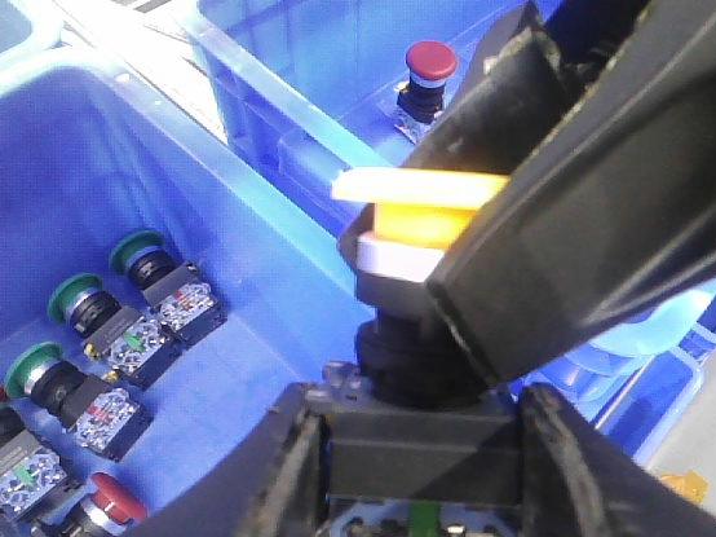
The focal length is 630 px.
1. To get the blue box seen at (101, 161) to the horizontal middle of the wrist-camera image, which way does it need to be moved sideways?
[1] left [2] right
[2]
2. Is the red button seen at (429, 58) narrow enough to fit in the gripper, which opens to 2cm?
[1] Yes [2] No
[2]
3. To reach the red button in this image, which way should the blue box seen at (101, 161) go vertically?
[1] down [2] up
[2]
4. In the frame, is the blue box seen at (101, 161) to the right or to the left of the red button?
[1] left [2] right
[1]
